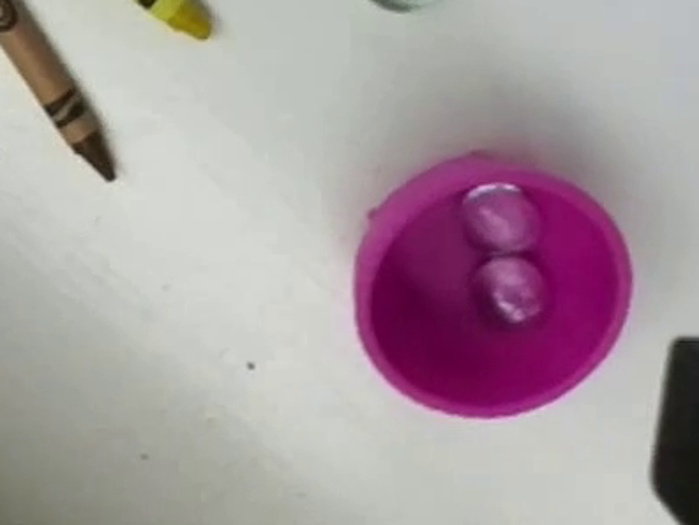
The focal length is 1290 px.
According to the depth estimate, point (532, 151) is 32 centimetres from the camera.
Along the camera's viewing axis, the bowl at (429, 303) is 33 centimetres out.
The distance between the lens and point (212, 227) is 32 centimetres.
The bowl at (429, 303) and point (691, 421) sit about 16 centimetres from each other.
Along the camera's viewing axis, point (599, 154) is 32 centimetres out.
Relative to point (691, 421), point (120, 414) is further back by 17 centimetres.
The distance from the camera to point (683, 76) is 32 centimetres.
